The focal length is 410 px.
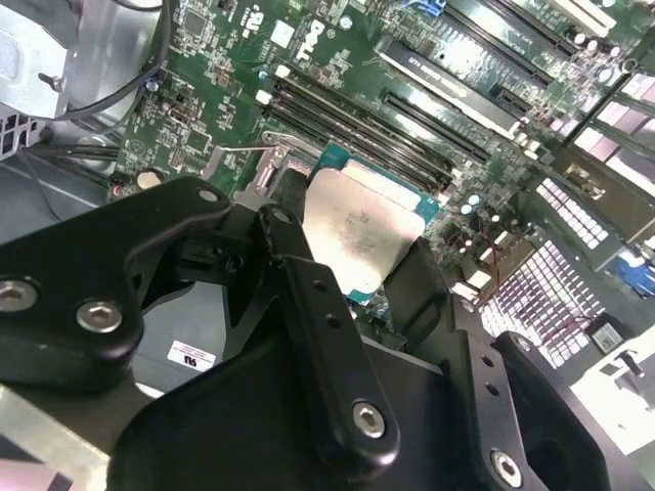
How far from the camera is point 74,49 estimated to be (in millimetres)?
207

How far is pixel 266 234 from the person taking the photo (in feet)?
0.334

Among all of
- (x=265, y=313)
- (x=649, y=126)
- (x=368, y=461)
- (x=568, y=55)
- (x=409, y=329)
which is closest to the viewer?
(x=368, y=461)

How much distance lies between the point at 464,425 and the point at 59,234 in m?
0.080

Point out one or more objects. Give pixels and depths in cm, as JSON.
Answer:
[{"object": "cpu", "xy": [362, 240], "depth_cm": 14.4}]

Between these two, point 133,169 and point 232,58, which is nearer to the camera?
point 232,58

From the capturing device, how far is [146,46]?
0.932 feet

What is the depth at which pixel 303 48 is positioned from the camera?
269 millimetres

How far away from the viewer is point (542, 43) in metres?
0.259

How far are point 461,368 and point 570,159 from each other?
253mm

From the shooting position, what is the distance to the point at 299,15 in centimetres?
25.9

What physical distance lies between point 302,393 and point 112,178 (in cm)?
29.9

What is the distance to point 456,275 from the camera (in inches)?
13.27

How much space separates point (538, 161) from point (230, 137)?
211mm

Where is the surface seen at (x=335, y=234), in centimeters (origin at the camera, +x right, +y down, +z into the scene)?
(0.3, -0.3, 14.3)

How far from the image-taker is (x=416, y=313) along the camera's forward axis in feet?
0.430

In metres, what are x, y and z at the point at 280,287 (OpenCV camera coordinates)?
(-0.010, 0.010, 0.087)

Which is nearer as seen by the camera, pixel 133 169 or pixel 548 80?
pixel 548 80
